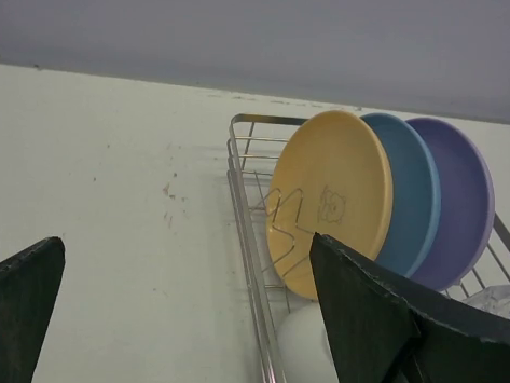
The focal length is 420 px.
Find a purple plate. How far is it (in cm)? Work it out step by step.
Location: (466, 218)
Edges: (451, 126), (454, 284)
Size in pixels = √((454 - 451)² + (284 - 126)²) = 158 px
Physical size ≈ 16.0 cm
Distance = focal length · physical size / size in pixels = 420 · 16.0 / 158 = 42.5 cm
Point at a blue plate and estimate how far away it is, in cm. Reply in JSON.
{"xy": [416, 211], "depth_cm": 38.6}
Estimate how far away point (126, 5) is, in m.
0.648
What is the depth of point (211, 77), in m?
0.754
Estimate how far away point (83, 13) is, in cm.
65.3
